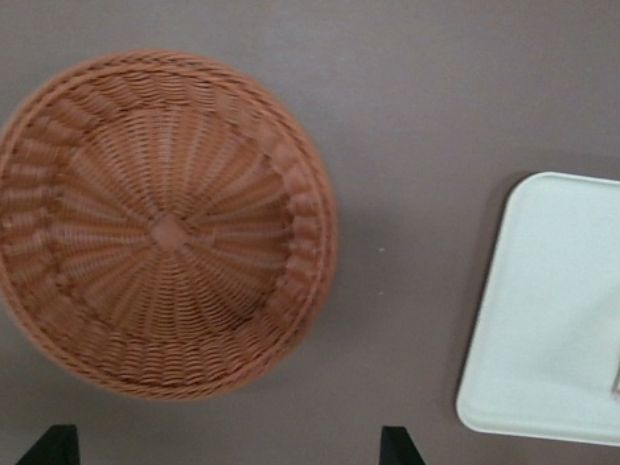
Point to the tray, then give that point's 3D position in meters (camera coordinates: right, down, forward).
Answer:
[566,316], at (0.250, 0.083, 0.514)

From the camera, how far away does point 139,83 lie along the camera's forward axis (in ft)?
1.33

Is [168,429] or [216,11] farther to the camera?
[168,429]

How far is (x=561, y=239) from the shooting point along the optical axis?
497mm

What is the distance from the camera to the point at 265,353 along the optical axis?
1.449 ft

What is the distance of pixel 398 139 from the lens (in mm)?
469

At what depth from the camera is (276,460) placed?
527mm

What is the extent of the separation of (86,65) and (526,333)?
18.20 inches

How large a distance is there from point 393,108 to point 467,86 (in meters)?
0.07

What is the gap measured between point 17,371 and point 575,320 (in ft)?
1.83

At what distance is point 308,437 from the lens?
0.53 m

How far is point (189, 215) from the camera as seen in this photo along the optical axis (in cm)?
45.7

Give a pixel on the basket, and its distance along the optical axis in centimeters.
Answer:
(159, 223), 45.7 centimeters

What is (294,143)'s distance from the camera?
40.6 centimetres

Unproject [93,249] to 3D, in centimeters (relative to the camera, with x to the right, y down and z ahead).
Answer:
(-19.9, 1.5, 45.6)

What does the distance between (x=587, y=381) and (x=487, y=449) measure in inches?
4.85

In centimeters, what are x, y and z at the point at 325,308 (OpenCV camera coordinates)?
(1.5, 7.4, 49.6)

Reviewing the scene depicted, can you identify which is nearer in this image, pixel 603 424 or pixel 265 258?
pixel 265 258
